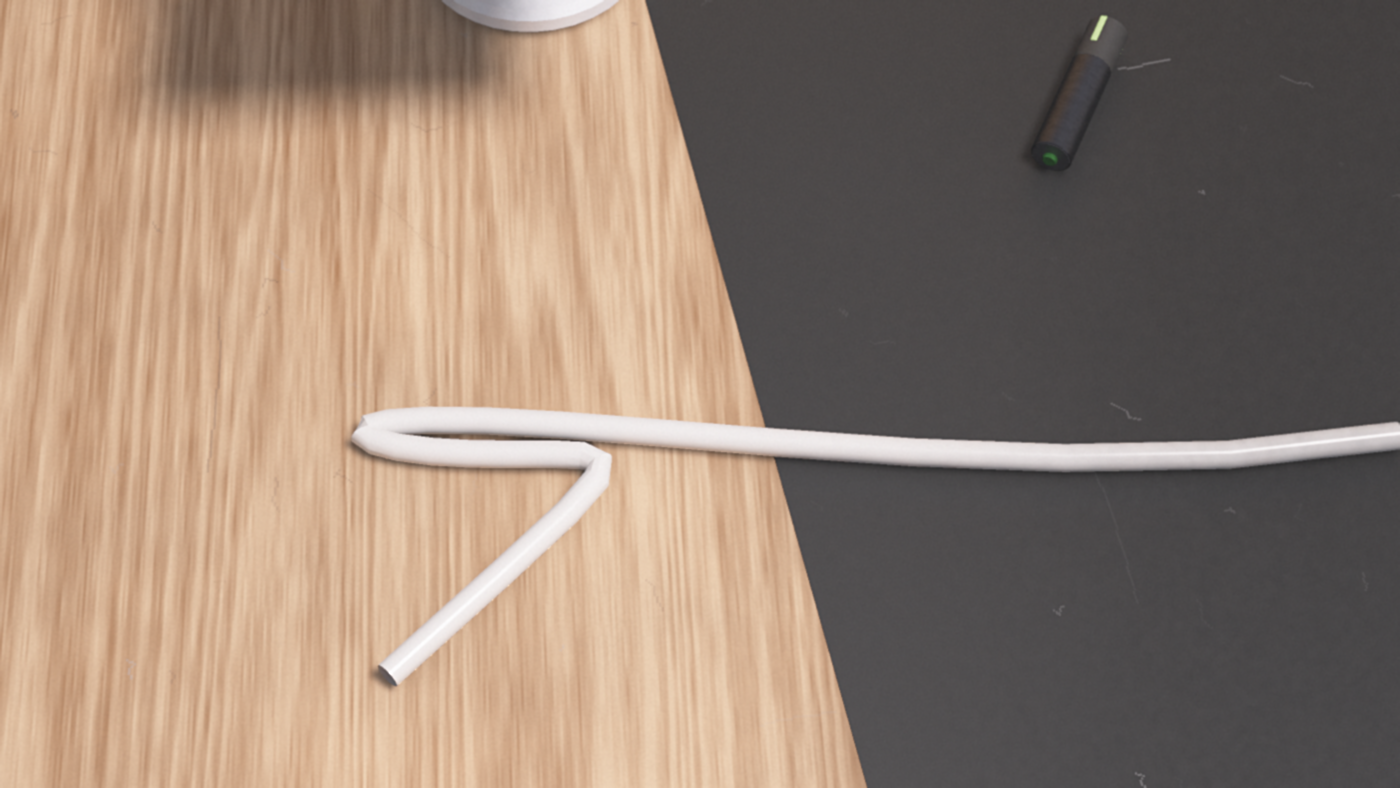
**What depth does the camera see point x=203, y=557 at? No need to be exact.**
roughly 0.60 m

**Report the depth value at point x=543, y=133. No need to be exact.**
roughly 0.66 m

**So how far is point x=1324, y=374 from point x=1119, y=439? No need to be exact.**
roughly 0.05 m

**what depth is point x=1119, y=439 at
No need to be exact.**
roughly 0.61 m

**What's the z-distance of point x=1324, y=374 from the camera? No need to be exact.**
roughly 0.62 m

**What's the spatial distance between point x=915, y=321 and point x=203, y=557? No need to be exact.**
roughly 0.17 m

